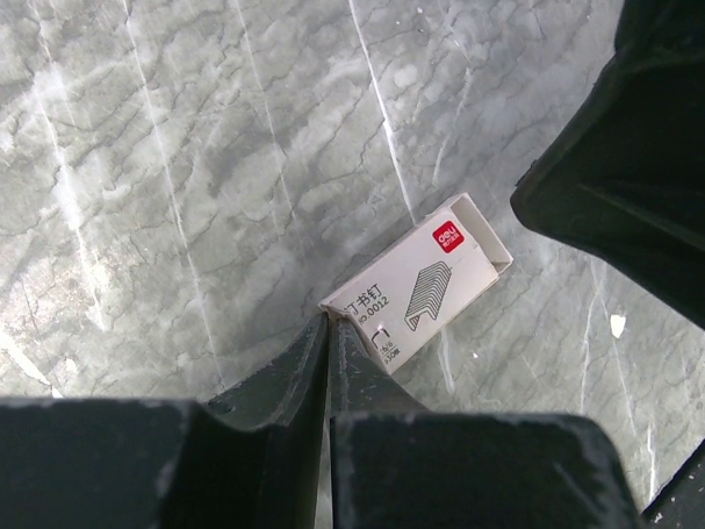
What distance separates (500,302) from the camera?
6.83 inches

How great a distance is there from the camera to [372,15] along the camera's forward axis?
161 millimetres

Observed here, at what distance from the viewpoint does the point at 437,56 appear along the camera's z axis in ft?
0.550

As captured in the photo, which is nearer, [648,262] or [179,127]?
[648,262]

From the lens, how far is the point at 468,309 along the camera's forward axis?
0.556ft

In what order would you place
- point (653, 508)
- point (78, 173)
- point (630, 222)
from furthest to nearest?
1. point (653, 508)
2. point (78, 173)
3. point (630, 222)

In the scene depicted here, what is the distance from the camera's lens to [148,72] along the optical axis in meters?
0.139

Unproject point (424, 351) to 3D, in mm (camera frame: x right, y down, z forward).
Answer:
(26, 31, 164)

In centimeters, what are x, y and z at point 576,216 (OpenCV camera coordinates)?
(5.8, -1.2, 11.7)

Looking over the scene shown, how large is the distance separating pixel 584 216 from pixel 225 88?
11.3 centimetres

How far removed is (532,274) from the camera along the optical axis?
178mm

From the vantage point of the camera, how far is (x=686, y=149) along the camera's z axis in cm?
8.1

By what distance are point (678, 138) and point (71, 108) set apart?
0.152 m

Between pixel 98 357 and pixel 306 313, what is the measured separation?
0.064 metres

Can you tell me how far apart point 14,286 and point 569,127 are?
0.150 meters

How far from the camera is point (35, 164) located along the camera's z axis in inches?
5.10

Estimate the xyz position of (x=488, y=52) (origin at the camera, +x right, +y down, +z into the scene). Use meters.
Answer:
(0.052, -0.081, 0.174)

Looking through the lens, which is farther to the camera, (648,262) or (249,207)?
(249,207)

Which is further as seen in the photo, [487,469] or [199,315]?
[199,315]

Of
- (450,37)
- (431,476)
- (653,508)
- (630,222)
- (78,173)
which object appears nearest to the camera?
(431,476)

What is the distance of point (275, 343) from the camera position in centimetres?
14.9

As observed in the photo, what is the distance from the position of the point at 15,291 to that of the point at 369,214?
0.110m

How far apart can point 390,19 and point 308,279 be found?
9.7 centimetres
